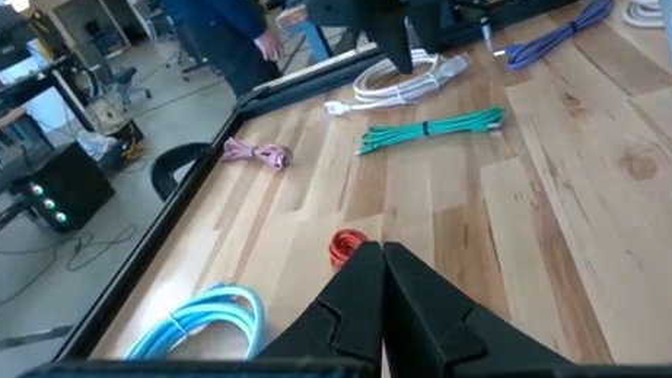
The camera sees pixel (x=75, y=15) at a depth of 4.83 m.
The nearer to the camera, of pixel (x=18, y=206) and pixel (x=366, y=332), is pixel (x=366, y=332).
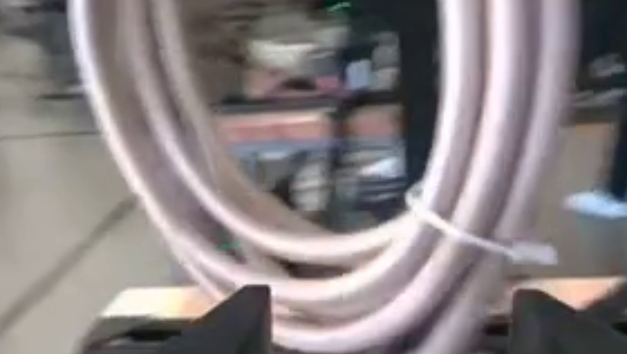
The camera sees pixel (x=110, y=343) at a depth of 0.82 m.
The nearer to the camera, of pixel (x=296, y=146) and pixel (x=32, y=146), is pixel (x=296, y=146).
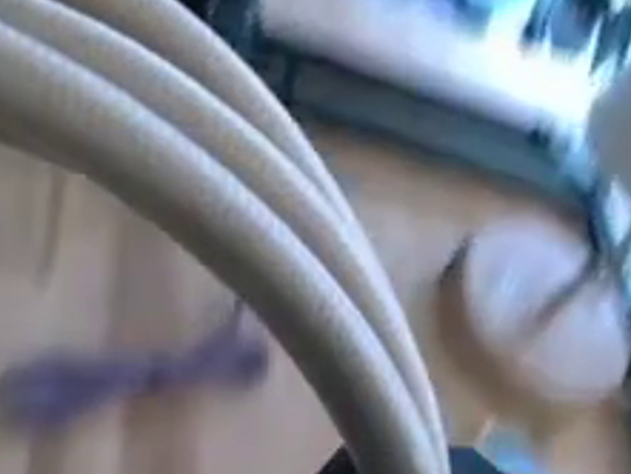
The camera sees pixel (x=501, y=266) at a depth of 0.64 m.
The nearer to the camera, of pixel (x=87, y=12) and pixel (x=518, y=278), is pixel (x=87, y=12).
